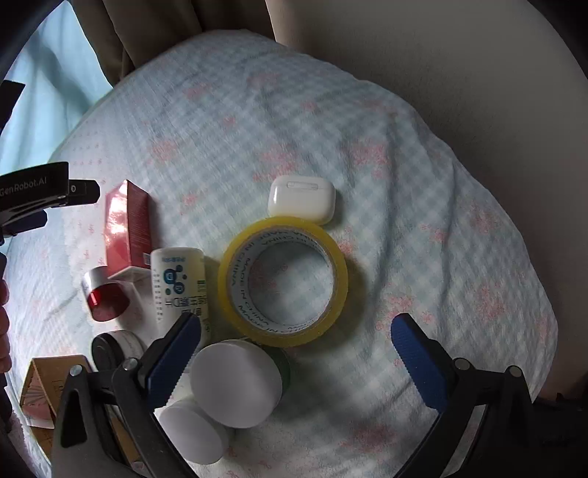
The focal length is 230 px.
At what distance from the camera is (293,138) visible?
21.8 centimetres

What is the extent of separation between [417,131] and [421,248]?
145 millimetres

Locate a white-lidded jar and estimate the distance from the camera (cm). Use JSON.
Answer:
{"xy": [237, 382], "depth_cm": 13.1}

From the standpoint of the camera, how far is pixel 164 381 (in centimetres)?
6.9

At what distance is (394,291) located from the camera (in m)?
0.179

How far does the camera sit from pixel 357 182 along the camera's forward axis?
0.200 meters

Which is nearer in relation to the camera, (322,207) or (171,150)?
(322,207)

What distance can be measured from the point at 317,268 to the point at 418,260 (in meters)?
0.092

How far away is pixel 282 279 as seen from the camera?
194mm

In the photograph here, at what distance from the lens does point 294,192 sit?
0.188 meters

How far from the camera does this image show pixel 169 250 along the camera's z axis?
0.161 metres

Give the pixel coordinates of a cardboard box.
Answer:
(48, 386)

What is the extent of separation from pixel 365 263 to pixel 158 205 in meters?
0.228

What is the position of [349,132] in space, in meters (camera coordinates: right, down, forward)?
(0.059, -0.128, 0.213)

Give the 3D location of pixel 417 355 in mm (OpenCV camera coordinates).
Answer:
(54, 45, 80)

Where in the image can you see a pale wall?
[459,74]

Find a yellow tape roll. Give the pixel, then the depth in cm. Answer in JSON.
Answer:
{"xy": [283, 281], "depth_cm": 19.3}

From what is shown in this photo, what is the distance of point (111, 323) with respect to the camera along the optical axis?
0.200 m

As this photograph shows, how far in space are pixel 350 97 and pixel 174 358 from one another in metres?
0.311

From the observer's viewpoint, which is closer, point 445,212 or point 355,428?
point 355,428

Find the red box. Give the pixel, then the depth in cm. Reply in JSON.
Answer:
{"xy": [129, 224], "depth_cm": 18.2}

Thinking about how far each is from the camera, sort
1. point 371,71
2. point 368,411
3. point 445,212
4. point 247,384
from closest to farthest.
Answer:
point 247,384, point 368,411, point 445,212, point 371,71
